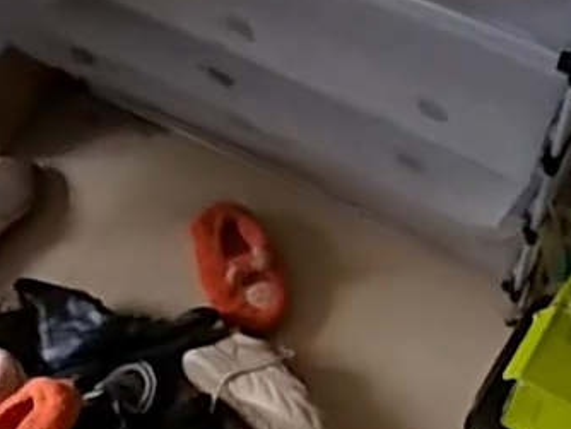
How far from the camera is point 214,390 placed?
4.889ft

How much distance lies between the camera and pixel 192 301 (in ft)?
5.523

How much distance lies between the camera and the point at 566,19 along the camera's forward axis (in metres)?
1.090

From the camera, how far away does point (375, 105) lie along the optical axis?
1208 millimetres

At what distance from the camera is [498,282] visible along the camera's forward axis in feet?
5.020

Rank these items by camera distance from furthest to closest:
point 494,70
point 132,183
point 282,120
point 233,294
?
1. point 132,183
2. point 233,294
3. point 282,120
4. point 494,70

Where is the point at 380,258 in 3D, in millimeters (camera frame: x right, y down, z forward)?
(150, 70, 1613)

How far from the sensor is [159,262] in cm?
172.8

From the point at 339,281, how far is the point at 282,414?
0.943 ft

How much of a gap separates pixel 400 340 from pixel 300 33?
1.955ft

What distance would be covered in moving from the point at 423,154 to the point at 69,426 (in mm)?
603

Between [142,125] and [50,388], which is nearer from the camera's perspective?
[50,388]

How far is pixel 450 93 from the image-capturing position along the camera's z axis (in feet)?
3.802

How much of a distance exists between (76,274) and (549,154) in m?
0.840

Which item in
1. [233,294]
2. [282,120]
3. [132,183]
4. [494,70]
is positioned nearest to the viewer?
[494,70]

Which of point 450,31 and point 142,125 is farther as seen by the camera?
point 142,125

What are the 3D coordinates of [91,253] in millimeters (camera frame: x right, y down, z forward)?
(-318, 64, 1731)

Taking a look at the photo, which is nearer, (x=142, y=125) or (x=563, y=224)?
(x=563, y=224)

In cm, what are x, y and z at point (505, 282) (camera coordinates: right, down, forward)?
(32.9, 10.3, 152.0)

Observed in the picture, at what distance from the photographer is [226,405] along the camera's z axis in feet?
4.910

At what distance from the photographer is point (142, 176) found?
1800mm

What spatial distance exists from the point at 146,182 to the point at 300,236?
31.0 centimetres

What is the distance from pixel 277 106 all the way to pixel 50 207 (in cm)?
62.2
